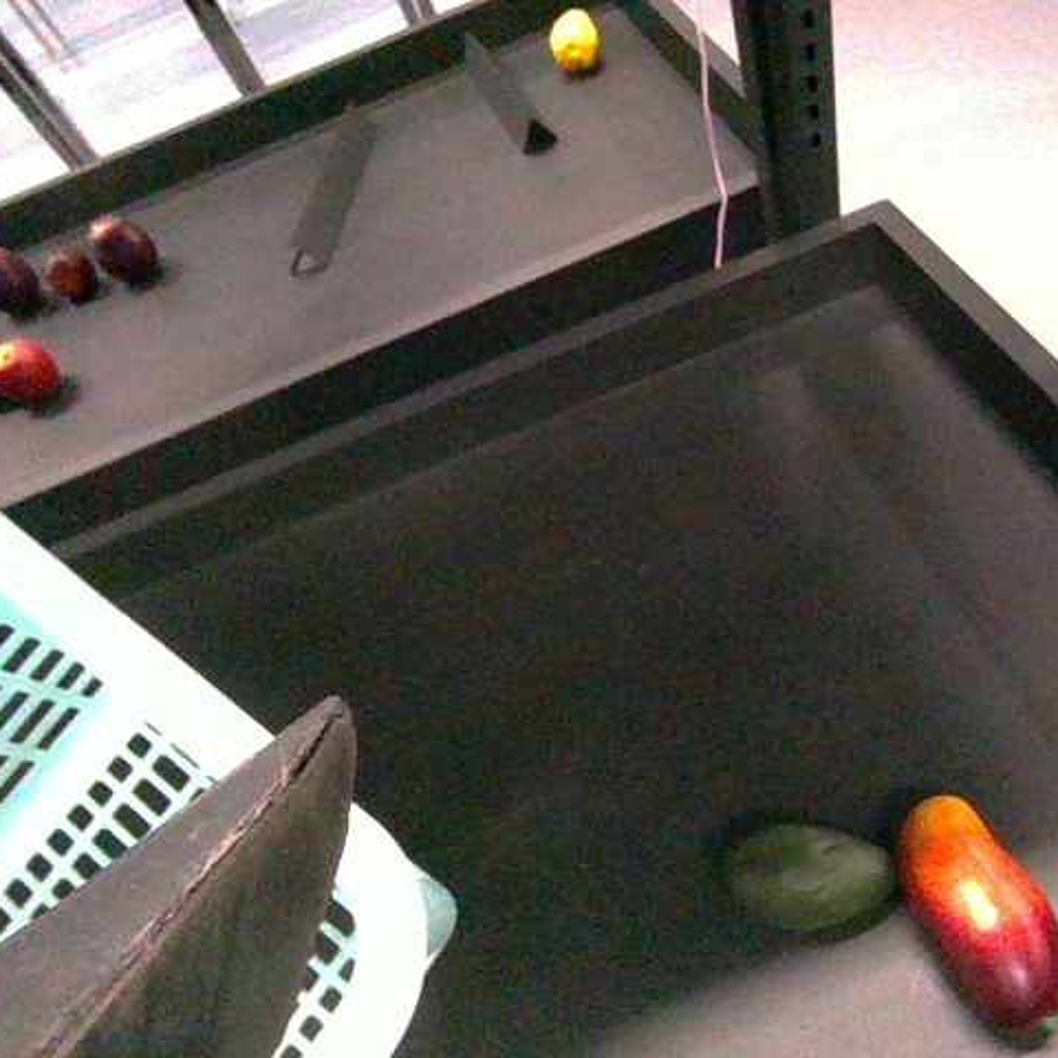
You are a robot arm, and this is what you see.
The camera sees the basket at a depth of 16in.
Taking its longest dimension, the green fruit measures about 4in.
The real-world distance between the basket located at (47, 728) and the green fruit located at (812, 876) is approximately 16in.
